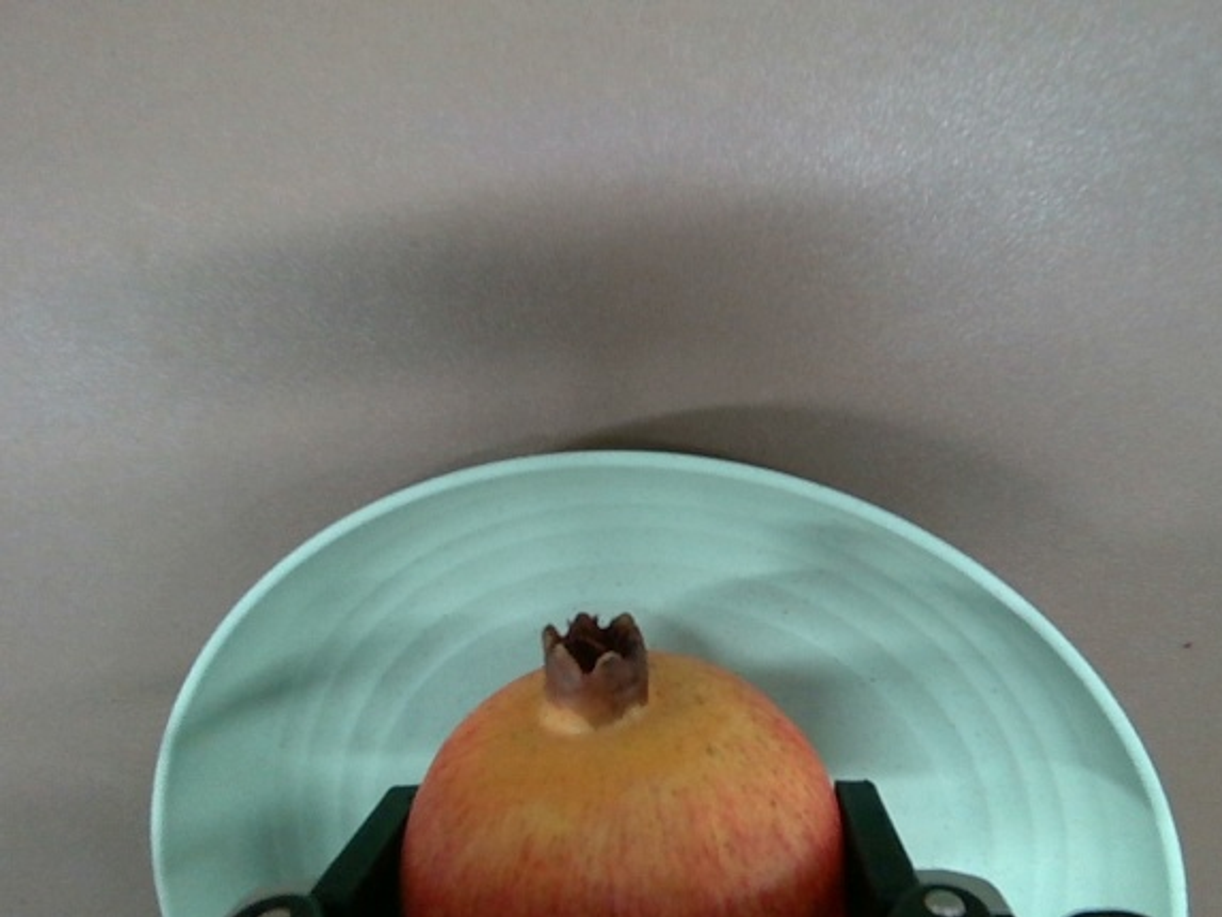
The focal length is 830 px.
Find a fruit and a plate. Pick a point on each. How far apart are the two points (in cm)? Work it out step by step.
Fruit: pixel (623, 843), depth ≈ 11.0 cm
Plate: pixel (926, 681), depth ≈ 17.8 cm
Offset across the image ≈ 6.1 cm
Depth offset = 17.8 - 11.0 = 6.8 cm
Distance = sqrt(offset across the image^2 + depth offset^2) = sqrt(6.1^2 + 6.8^2) = 9.1 cm
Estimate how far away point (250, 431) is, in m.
0.183
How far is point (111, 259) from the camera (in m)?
0.175
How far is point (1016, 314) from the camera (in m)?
0.159
